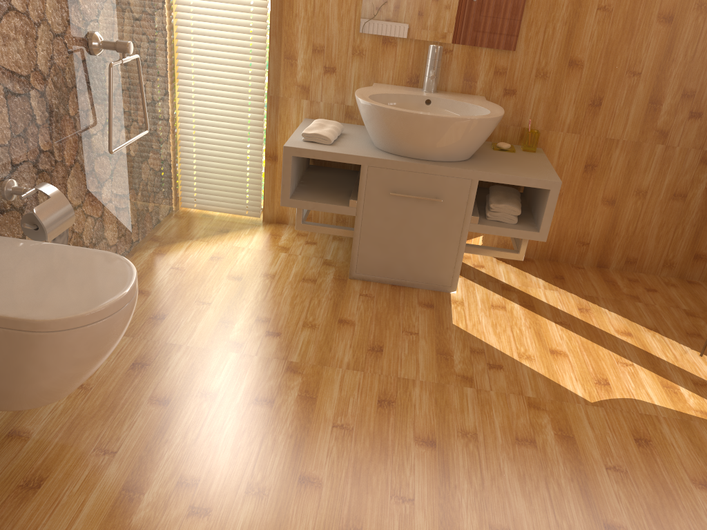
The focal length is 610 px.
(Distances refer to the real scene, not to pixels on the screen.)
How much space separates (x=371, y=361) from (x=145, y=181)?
1353mm

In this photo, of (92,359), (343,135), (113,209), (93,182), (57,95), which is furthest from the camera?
(343,135)

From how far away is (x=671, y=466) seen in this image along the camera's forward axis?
1.88 meters

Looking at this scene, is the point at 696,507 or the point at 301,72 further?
the point at 301,72

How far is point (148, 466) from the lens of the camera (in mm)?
1674

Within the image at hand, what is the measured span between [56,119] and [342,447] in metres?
1.39

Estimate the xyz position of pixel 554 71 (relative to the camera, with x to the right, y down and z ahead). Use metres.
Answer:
(0.90, -0.87, 2.74)

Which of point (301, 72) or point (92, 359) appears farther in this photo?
point (301, 72)

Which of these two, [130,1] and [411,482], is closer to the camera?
[411,482]

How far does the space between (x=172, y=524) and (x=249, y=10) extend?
85.9 inches

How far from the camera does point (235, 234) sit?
304cm

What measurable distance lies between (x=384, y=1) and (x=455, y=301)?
135cm

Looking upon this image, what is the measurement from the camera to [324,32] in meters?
2.77

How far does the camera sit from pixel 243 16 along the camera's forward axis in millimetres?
2782

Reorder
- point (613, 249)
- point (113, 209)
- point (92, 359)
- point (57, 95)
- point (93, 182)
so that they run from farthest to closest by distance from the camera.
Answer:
point (613, 249) > point (113, 209) > point (93, 182) > point (57, 95) > point (92, 359)

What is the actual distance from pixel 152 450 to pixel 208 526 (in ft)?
1.04

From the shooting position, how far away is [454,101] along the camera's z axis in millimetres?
2692

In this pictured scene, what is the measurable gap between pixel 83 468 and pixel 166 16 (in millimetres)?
1982

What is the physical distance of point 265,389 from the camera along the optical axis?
201 centimetres

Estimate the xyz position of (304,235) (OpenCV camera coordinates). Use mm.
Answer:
(-248, -149, 3114)

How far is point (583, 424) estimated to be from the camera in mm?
2015

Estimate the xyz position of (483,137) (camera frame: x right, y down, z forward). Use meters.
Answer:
(0.53, -0.52, 2.50)

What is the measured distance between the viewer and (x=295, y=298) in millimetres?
2549
